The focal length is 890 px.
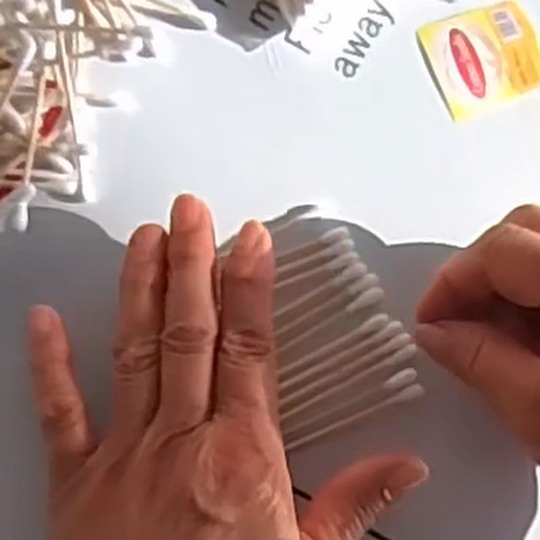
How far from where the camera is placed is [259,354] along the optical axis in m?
0.298

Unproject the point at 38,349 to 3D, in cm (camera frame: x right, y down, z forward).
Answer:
(-7.7, 2.8, 30.8)

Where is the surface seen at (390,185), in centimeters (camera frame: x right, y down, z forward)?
(4.7, -3.1, 34.3)

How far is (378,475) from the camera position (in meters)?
0.291

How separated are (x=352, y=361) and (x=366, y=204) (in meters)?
0.061

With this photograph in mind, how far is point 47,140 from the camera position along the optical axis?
34.1cm

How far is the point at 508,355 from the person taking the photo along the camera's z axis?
27.7 cm

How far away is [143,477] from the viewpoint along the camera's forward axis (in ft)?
0.923

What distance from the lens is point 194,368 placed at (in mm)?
297

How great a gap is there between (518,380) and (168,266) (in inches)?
4.86

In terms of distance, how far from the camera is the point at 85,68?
1.149 feet

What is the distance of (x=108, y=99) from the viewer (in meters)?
0.349

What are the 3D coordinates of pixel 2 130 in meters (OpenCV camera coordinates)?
(-0.093, -0.047, 0.335)

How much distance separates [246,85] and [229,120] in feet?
0.051

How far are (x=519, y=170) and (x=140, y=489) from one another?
0.187 m

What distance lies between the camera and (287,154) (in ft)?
1.142
